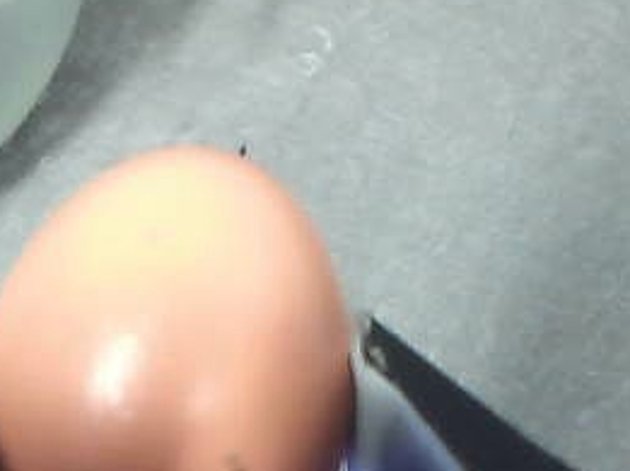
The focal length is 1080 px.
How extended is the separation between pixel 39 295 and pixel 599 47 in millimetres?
354

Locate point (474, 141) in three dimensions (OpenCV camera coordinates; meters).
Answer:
(0.058, -0.035, 0.412)

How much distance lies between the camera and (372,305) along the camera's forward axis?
38.6cm

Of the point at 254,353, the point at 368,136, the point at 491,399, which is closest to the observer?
the point at 254,353

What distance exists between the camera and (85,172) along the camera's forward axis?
0.400 metres

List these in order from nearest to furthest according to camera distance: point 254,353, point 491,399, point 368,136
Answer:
point 254,353 → point 491,399 → point 368,136

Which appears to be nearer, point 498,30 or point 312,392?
point 312,392

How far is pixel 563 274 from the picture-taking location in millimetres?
394

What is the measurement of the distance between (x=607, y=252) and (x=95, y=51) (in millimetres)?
202

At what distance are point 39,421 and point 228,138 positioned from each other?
1.008 feet

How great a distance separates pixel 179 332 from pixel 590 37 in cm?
35.6

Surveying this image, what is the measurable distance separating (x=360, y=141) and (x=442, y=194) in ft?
0.116

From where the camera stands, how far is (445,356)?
14.99 inches

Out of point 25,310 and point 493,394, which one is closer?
point 25,310

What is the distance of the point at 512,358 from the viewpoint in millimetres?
382

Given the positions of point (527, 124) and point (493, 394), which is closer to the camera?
point (493, 394)

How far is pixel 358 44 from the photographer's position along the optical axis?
16.75 inches

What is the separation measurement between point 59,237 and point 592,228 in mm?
310

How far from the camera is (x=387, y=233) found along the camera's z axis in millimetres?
396

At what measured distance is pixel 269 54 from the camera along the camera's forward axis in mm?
422

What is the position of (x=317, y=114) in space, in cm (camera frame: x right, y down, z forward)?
(0.1, -4.6, 41.3)

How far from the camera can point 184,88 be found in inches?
16.34

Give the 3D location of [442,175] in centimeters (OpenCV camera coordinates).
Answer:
(4.6, -2.2, 40.6)
